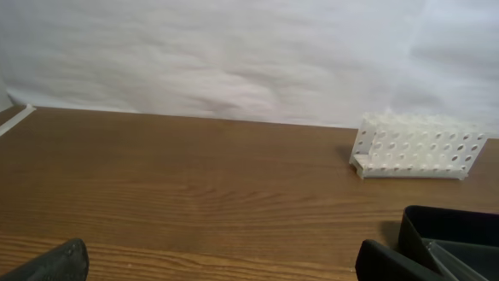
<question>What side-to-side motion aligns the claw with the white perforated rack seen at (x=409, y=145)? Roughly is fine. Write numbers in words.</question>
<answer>Right: twenty-seven centimetres.</answer>
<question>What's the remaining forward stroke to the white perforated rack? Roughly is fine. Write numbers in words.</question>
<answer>Thirty-three centimetres.</answer>
